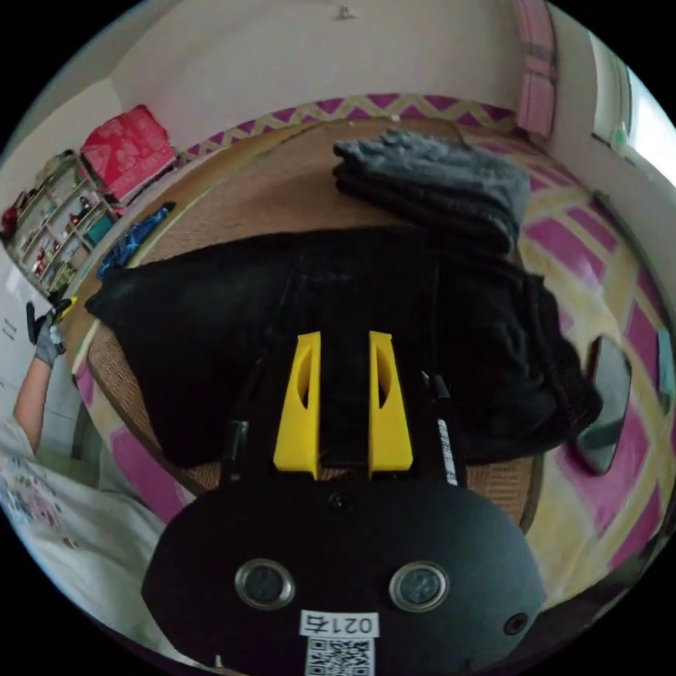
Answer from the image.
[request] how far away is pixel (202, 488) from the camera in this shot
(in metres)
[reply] Pixel (202, 488) sits about 0.240 metres away.
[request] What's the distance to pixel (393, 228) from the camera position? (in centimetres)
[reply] Maybe 34.4 centimetres.
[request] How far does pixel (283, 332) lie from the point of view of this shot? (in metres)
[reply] Around 0.292 metres.
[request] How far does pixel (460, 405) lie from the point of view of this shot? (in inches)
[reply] Approximately 7.5 inches.
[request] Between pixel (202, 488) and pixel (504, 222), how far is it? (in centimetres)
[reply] Around 59.0 centimetres.
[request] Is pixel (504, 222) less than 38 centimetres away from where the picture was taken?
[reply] yes
